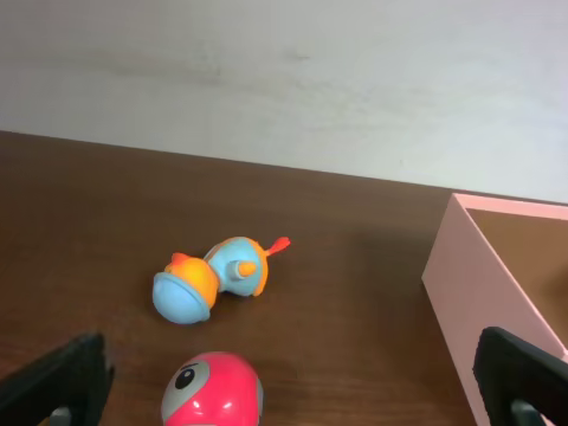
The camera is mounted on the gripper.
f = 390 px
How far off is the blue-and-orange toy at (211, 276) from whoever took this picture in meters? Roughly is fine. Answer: 0.32 m
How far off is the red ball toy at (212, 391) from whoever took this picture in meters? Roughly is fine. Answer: 0.21 m
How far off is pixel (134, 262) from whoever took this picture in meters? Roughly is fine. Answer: 0.39 m
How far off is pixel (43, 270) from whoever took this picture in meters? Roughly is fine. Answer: 0.37 m
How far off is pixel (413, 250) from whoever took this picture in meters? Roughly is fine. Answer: 0.45 m
